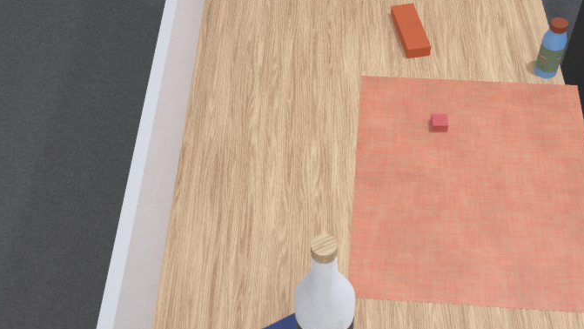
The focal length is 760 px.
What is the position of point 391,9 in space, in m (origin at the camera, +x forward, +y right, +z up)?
(1.562, 0.204, 0.318)

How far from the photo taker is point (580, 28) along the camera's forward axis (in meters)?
2.32

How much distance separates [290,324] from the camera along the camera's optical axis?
1.11m

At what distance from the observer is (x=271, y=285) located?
116.8 centimetres

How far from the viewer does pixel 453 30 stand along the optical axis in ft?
5.04

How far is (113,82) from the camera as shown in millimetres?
2682

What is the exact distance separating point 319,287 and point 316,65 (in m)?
0.68

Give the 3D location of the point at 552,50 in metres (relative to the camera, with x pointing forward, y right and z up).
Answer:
(1.386, 0.477, 0.208)

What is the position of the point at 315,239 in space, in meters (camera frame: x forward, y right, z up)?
(0.856, 0.027, -0.085)

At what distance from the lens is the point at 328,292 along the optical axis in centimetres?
89.4

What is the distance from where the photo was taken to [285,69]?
1.48 meters

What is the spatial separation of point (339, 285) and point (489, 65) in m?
0.73

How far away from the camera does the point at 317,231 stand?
1229 millimetres

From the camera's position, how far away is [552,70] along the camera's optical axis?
1.42 m
